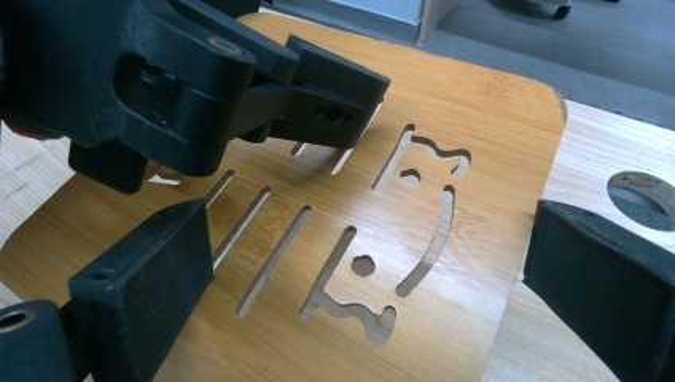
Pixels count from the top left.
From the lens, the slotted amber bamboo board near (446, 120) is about 10.0 centimetres away.
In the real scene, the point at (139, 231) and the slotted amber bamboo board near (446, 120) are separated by 8.3 centimetres, point to point.
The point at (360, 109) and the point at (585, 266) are 6.2 centimetres apart.
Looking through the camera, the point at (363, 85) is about 9.2 centimetres away.
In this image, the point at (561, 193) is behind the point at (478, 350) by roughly 16.4 centimetres.
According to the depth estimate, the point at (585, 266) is 6.9 centimetres from the camera.
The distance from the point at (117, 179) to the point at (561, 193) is 25.9 centimetres.
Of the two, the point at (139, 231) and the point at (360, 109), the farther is the point at (360, 109).
